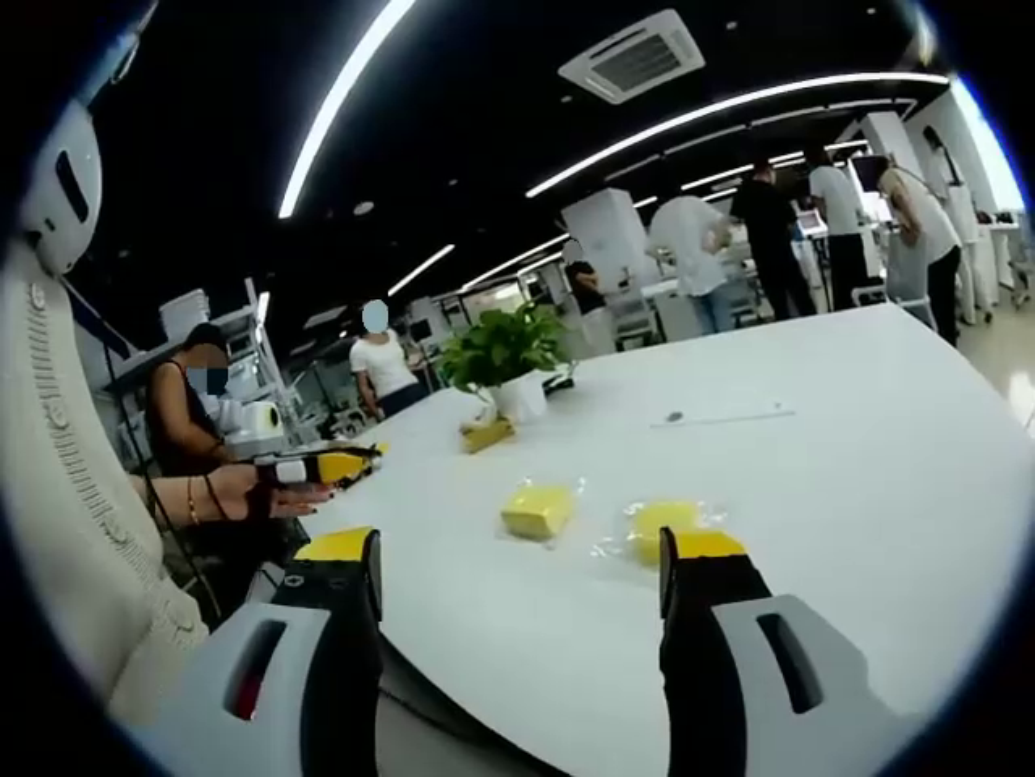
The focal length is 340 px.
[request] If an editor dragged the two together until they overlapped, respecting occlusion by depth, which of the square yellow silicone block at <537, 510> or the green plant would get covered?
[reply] the green plant
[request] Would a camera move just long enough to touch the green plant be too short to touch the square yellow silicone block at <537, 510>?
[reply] no
